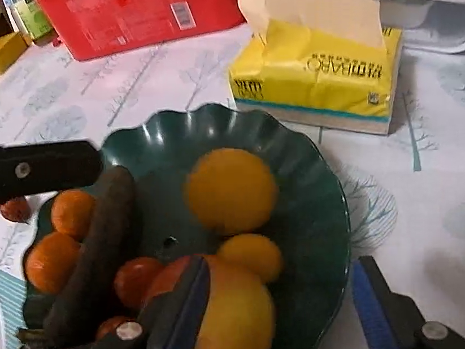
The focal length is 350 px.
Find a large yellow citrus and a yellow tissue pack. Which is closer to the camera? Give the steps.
Large yellow citrus: at (230, 186), depth ≈ 19.9 cm
Yellow tissue pack: at (302, 74), depth ≈ 25.3 cm
Comparison: 19.9 < 25.3
Closer: large yellow citrus
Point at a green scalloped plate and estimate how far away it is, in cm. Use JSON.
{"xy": [308, 224], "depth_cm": 21.3}
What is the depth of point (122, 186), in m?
0.23
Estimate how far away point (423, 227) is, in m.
0.21
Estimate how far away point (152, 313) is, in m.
0.09
